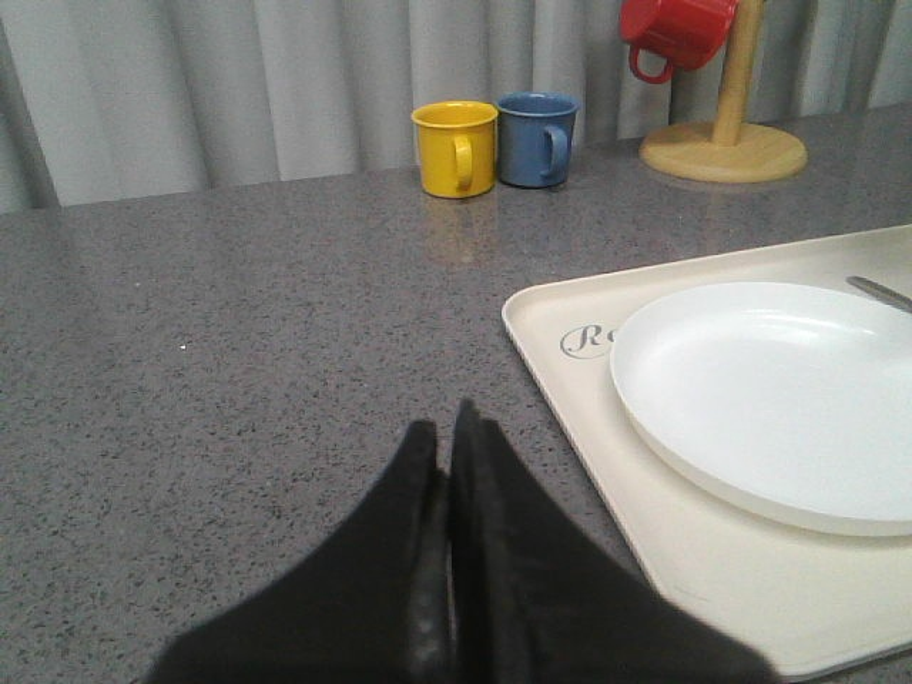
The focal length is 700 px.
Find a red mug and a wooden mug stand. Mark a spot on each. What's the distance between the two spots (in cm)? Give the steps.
Red mug: pixel (686, 32), depth ~ 57.4 cm
Wooden mug stand: pixel (723, 150), depth ~ 65.8 cm
Difference across the image ~ 9.9 cm
Depth difference = 65.8 - 57.4 = 8.4 cm
Straight-line distance = sqrt(difference across the image**2 + depth difference**2) = sqrt(9.9**2 + 8.4**2) = 13.0 cm
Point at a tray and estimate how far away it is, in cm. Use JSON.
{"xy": [818, 599], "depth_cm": 25.9}
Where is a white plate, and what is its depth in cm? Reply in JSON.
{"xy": [767, 391], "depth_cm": 36.2}
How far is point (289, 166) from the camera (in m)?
0.67
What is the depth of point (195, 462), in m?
0.34
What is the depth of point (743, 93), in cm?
64.2
